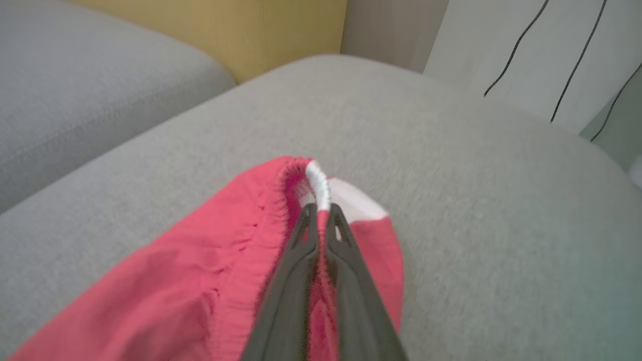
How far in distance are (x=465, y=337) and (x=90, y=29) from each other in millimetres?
633

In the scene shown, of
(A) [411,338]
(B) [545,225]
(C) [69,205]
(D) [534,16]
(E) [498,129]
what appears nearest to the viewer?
(A) [411,338]

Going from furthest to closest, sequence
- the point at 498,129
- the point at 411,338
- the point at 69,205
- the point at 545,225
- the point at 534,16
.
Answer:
the point at 534,16, the point at 498,129, the point at 545,225, the point at 69,205, the point at 411,338

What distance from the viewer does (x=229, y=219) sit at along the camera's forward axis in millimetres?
129

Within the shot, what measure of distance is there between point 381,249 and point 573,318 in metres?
0.132

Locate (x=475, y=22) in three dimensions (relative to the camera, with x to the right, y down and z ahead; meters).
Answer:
(0.406, -0.444, 0.622)

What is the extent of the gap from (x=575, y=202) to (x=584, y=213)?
0.039ft

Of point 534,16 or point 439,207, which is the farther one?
point 534,16

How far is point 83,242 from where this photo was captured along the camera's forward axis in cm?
13.4

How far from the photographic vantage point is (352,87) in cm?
29.5

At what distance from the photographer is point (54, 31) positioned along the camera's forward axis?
36.0 centimetres

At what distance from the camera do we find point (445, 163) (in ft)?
0.703

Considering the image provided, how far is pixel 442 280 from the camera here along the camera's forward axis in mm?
142

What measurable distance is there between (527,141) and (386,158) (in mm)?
186

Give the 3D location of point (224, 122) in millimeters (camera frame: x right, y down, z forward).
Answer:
(-88, -64, 224)

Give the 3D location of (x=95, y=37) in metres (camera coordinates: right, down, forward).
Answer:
(-0.358, -0.244, 0.367)

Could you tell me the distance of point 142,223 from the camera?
0.144 m

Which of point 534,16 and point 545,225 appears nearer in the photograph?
point 545,225

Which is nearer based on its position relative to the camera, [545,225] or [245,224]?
[245,224]

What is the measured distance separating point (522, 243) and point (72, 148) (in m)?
0.459

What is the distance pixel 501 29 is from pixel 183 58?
29.19 inches

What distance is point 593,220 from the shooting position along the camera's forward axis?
0.199 meters

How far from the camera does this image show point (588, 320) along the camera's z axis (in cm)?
14.1
